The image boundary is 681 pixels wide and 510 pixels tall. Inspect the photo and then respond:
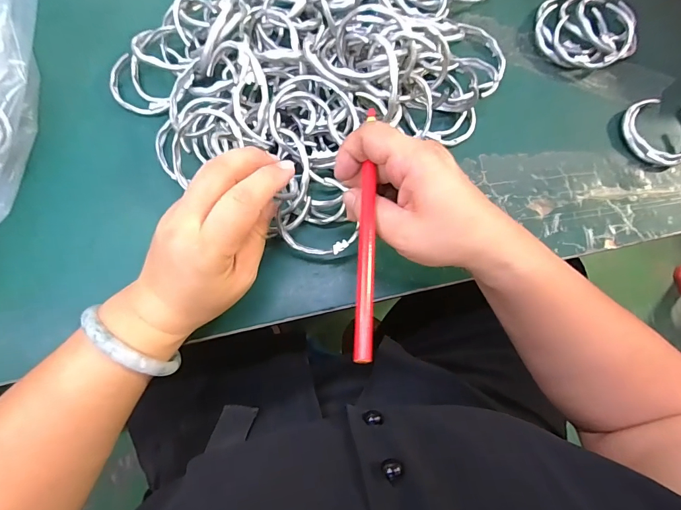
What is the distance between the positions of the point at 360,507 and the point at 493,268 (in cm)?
15.1

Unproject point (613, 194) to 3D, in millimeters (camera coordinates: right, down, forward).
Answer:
(241, -52, 326)

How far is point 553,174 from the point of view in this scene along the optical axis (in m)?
0.33

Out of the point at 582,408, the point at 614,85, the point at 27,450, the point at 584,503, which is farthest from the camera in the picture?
the point at 614,85

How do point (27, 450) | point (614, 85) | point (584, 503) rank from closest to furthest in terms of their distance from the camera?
1. point (584, 503)
2. point (27, 450)
3. point (614, 85)

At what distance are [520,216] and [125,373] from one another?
0.32 metres

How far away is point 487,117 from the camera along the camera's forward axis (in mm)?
338

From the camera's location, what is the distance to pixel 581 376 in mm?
258

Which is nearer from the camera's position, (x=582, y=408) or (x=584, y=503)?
(x=584, y=503)

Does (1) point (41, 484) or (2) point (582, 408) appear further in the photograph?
(2) point (582, 408)

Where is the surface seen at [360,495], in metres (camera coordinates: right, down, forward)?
(0.010, 0.112, 0.165)

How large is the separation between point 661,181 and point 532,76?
0.494ft

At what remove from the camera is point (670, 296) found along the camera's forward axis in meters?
1.04

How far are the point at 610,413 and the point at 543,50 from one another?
1.036 ft

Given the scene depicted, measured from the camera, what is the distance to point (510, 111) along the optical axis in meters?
0.34

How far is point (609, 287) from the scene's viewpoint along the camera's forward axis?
1047 millimetres

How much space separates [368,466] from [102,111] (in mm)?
355

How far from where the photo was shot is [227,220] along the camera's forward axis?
0.21 m

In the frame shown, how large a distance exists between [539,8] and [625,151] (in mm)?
156

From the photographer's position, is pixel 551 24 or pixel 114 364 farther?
pixel 551 24

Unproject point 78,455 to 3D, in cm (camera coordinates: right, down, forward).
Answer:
(-16.1, 12.4, 22.4)

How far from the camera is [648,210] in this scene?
12.80 inches

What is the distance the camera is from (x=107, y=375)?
22.4 cm
